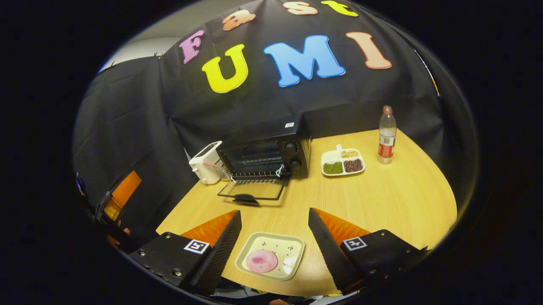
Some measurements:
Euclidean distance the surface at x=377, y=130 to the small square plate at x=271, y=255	745 mm
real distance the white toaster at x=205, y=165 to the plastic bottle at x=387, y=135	736 mm
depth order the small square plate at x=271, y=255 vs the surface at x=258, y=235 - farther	the surface at x=258, y=235
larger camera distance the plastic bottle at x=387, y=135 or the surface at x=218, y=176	the surface at x=218, y=176
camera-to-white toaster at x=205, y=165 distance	587 mm
